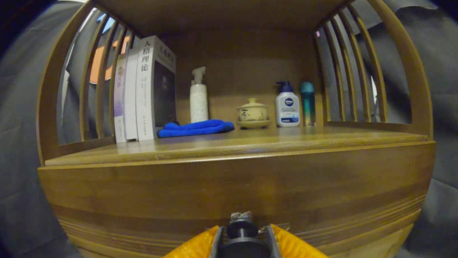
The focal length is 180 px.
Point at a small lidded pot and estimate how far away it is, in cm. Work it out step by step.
Location: (252, 112)
Edges: (237, 113), (268, 113)
Apparent size = 268 - 237 = 31 px
Physical size ≈ 7.2 cm
Distance = focal length · physical size / apparent size = 180 · 7.2 / 31 = 41.8 cm
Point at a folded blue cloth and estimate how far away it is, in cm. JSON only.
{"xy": [196, 129], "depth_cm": 33.3}
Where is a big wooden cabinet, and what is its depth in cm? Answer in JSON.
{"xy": [242, 187], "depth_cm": 13.4}
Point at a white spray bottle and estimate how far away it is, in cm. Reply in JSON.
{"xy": [198, 100], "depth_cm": 41.4}
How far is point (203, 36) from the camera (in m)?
0.409
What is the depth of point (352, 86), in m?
0.319
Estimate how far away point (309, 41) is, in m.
0.426
